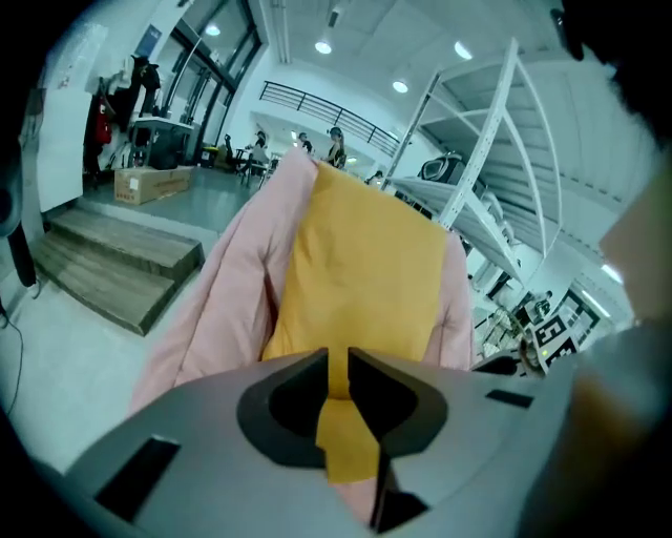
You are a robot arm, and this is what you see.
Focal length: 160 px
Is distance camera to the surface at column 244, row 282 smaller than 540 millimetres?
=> yes
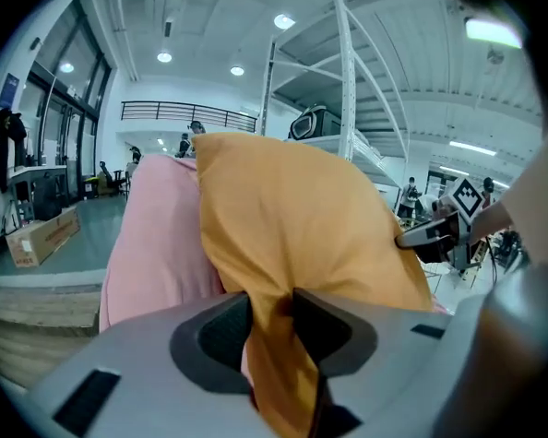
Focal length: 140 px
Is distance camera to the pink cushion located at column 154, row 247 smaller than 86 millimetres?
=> no
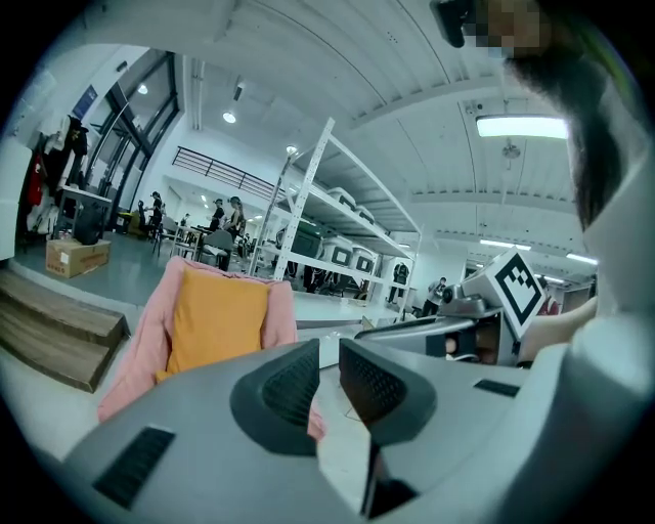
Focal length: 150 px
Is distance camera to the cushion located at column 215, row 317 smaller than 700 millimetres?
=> yes
